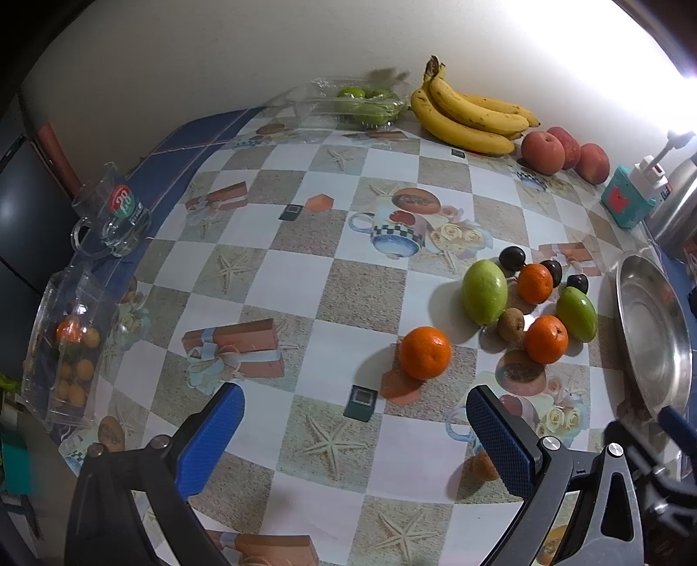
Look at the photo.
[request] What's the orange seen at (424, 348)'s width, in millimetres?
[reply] 36 mm
